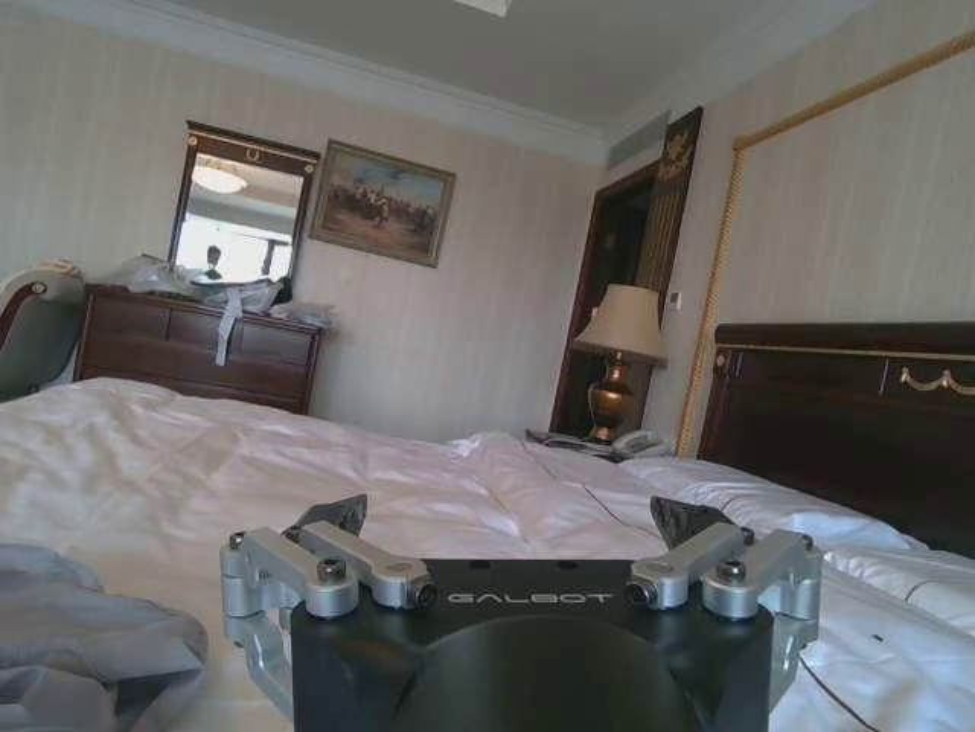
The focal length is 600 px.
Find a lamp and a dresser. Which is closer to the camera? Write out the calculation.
Lamp: at (625, 328), depth: about 261.1 cm
Dresser: at (154, 339), depth: about 306.1 cm
Comparison: 261.1 < 306.1
Answer: lamp
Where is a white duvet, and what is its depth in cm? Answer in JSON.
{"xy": [127, 476], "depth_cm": 91.7}
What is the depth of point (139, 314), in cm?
303.7
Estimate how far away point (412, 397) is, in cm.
388.3
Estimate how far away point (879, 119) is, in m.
1.842
